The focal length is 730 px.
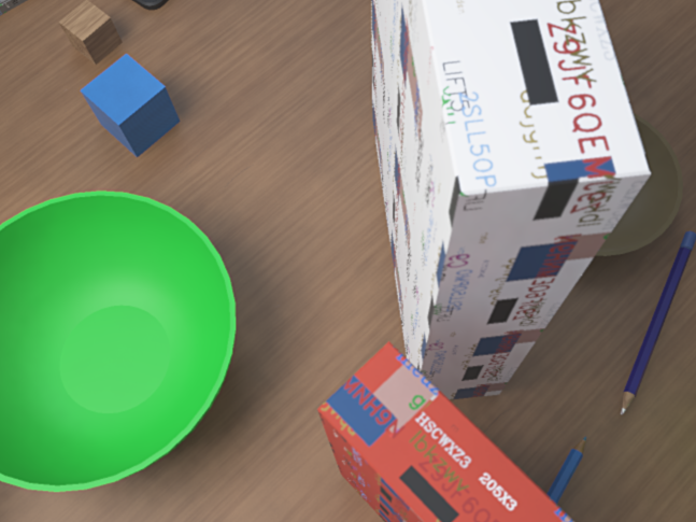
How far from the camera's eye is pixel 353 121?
1.765 ft

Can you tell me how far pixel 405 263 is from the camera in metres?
0.40

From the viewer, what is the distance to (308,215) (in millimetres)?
509

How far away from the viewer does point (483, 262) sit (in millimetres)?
251

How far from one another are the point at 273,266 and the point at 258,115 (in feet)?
0.40

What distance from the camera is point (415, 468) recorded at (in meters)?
0.25

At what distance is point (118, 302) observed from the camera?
1.587 ft

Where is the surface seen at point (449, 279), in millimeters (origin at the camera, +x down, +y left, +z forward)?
(7, -36, 263)

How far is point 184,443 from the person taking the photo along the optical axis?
450 millimetres

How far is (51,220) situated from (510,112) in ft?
1.10

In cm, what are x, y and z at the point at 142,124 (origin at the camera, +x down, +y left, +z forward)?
(-9.5, 14.3, 51.2)

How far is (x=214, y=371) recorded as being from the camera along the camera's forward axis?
0.43 m

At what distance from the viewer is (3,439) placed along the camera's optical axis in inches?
16.61

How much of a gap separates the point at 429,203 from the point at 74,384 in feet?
0.98

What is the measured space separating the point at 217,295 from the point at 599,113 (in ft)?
0.94

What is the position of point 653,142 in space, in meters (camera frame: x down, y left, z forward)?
(-0.080, -0.207, 0.501)
